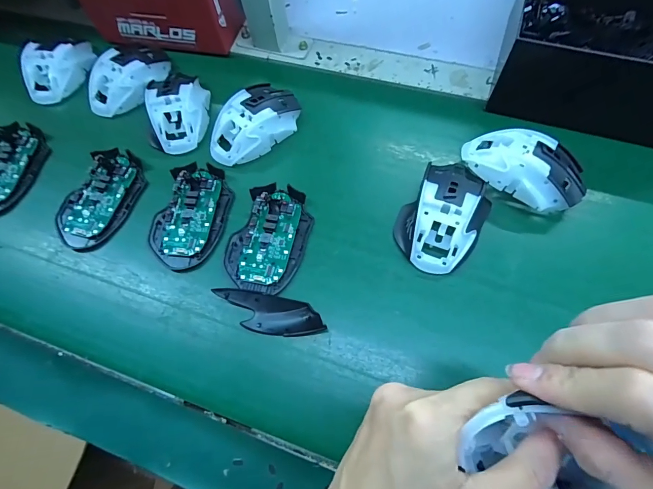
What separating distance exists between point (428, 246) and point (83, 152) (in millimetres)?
389

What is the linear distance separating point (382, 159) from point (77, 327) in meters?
0.344

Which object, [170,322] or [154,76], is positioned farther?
[154,76]

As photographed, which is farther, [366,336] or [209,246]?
[209,246]

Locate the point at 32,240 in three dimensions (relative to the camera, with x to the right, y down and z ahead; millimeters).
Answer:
(-297, -4, 361)

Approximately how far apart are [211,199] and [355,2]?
0.363m

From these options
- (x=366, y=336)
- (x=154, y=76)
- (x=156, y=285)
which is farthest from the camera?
(x=154, y=76)

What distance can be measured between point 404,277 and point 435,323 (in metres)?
0.048

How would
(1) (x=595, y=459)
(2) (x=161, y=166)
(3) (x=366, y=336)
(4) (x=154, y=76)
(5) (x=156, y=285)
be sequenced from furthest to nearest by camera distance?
(4) (x=154, y=76) → (2) (x=161, y=166) → (5) (x=156, y=285) → (3) (x=366, y=336) → (1) (x=595, y=459)

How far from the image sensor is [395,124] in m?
0.415

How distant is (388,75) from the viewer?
17.31 inches

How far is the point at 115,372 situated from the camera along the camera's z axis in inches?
12.20

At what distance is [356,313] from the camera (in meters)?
0.320

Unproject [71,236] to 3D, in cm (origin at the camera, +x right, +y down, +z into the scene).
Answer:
(-25.8, -0.8, 36.1)

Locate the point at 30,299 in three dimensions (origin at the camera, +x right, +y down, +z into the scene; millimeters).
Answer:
(-285, 53, 344)

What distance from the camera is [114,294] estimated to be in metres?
0.338

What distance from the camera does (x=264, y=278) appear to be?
1.081 ft

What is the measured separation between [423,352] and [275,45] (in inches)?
15.90

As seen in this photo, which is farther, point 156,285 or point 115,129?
point 115,129

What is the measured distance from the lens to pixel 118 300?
0.335 m

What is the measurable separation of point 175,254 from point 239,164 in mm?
120

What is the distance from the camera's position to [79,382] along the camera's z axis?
0.308 metres

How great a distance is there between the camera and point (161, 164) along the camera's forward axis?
15.73 inches
